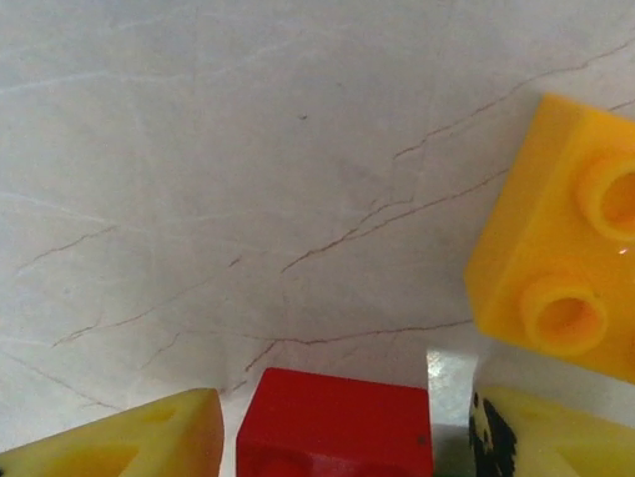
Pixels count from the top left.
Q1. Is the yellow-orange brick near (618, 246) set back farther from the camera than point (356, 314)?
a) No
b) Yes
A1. a) No

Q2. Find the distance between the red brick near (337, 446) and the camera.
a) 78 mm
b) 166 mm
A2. a) 78 mm

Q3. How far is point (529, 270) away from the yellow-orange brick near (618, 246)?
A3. 11 mm

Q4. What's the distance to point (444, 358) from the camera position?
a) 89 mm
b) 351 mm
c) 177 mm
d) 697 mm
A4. a) 89 mm

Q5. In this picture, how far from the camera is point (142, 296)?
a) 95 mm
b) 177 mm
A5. a) 95 mm

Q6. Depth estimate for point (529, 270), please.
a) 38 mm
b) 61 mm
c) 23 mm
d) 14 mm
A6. b) 61 mm

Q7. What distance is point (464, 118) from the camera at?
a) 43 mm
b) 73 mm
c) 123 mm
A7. b) 73 mm

